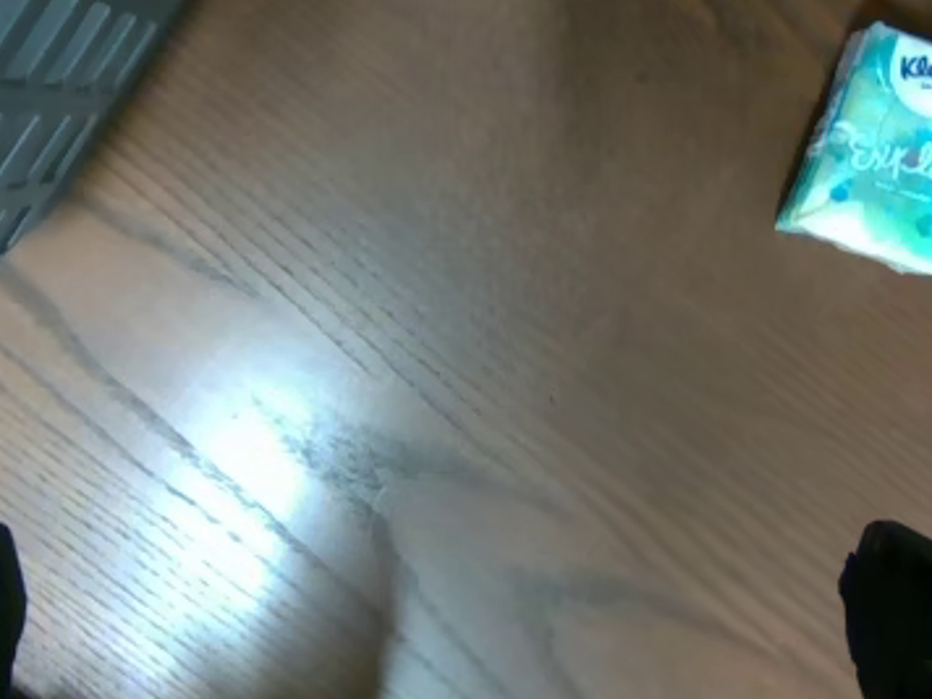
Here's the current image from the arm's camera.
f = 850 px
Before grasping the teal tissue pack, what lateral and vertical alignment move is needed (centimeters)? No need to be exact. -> right 17 cm; up 0 cm
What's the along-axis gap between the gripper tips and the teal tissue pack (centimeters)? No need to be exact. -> 21 cm
